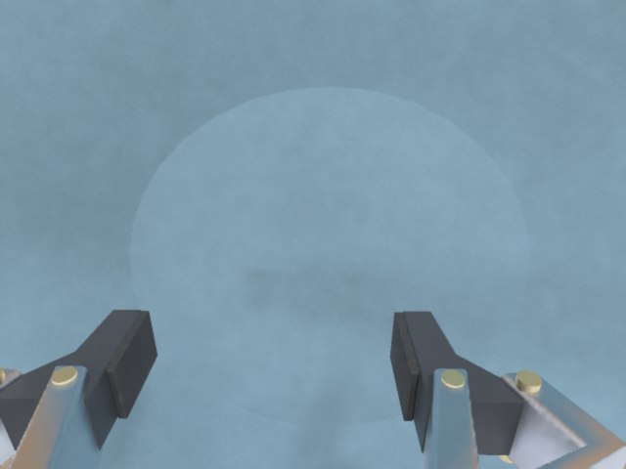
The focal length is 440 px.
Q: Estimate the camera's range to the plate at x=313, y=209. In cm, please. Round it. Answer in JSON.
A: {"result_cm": 13}
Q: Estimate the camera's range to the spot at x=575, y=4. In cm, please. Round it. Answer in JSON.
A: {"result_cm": 9}
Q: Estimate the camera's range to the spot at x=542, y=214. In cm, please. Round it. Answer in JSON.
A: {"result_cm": 12}
